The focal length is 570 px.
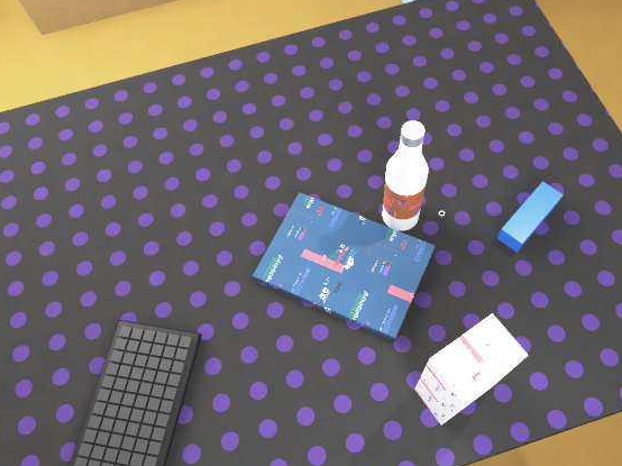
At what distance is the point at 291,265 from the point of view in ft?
2.915

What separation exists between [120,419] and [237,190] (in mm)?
404

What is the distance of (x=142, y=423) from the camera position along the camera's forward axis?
800 mm

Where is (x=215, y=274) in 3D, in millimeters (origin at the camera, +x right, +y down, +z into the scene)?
(-153, 66, 908)

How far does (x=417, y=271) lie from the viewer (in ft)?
2.849

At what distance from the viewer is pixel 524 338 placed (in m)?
0.825

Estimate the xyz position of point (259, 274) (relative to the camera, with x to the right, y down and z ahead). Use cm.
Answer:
(-8.0, 6.5, 88.6)

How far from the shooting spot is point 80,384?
2.775 feet

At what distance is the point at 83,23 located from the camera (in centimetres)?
236.7

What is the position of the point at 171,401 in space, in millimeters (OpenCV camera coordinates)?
(-199, 240, 808)

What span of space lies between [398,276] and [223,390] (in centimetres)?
31.0

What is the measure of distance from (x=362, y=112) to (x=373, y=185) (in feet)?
0.505

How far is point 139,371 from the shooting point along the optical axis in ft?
2.725

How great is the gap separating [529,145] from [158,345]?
69.4cm

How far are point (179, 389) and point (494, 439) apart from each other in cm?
45.0

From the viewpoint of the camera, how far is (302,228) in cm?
91.6

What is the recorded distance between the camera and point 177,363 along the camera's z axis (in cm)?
83.1
